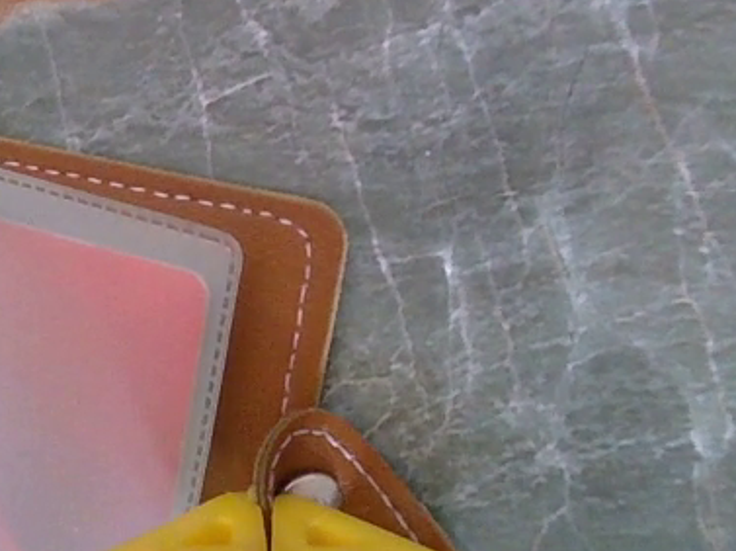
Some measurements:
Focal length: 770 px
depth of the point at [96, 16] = 9 cm.
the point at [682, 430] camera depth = 9 cm.
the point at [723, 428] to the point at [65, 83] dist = 9 cm.
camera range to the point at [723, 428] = 9 cm.
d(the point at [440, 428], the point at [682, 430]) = 3 cm.
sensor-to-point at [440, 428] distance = 10 cm.
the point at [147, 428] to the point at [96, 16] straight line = 5 cm.
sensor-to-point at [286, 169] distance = 9 cm.
